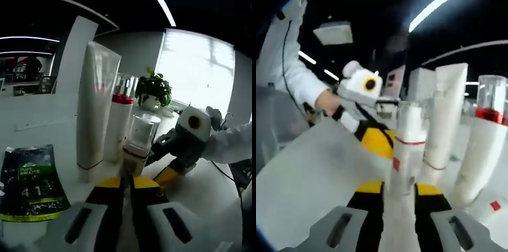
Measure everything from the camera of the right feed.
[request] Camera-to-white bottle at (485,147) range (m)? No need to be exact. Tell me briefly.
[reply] Estimated at 0.07 m.
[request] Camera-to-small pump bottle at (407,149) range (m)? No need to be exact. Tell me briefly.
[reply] Estimated at 0.10 m.
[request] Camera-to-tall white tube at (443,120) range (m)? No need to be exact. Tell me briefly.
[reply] Estimated at 0.13 m.
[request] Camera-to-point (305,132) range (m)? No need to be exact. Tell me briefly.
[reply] Estimated at 0.34 m.
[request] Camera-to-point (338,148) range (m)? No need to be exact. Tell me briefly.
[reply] Estimated at 0.25 m.
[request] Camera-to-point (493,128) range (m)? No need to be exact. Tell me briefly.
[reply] Estimated at 0.06 m.
